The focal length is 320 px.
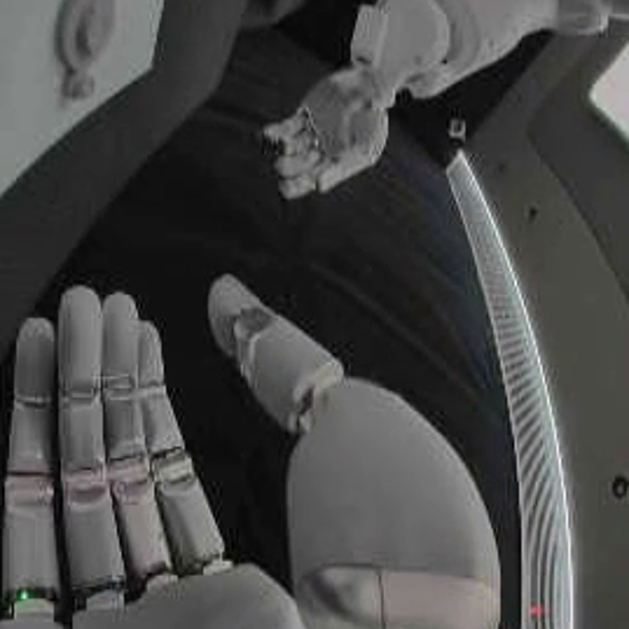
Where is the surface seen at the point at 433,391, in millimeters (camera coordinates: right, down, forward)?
(486, 230, 1229)

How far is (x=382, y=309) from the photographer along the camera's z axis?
3.961 ft

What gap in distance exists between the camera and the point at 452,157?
9.767 feet

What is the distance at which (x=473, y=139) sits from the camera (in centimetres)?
280.2

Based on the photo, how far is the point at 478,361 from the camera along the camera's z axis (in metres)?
1.628

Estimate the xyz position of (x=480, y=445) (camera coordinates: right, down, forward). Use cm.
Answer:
(77.9, 43.5, 131.4)

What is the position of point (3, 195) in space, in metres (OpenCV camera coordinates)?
(-0.222, -0.087, 0.154)

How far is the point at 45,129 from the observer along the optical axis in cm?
17.6

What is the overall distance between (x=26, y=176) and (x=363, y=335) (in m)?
0.985

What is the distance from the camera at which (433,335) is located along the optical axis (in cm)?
140.9

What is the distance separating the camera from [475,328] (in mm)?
1787

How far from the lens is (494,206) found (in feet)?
7.593

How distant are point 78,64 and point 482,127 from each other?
3.285m

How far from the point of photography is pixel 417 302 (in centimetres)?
142.0
